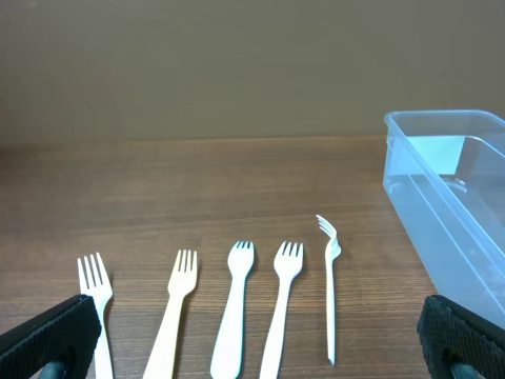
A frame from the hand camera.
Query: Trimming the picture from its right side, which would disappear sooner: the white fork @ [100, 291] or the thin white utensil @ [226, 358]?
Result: The thin white utensil
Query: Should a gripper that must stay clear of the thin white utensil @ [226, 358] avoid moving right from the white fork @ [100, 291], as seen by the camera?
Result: Yes
